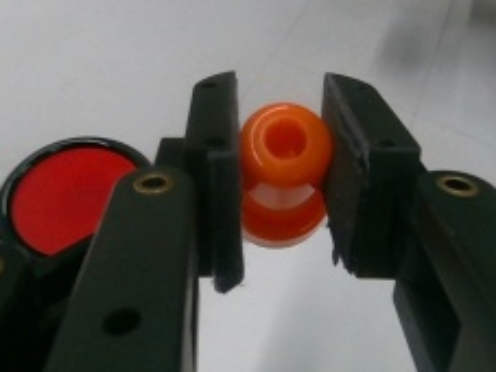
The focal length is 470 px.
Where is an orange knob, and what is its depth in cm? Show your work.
Location: (287, 147)
Edges: (286, 103), (286, 246)
Size in the image = 246 − 103 = 143 px
Real size ≈ 3.0 cm
Distance from the camera = focal length × real size ÷ size in the image = 470 × 3.0 ÷ 143 = 9.9 cm
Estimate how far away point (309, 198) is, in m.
0.102
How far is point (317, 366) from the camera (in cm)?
17.8
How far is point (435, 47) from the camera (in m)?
0.320
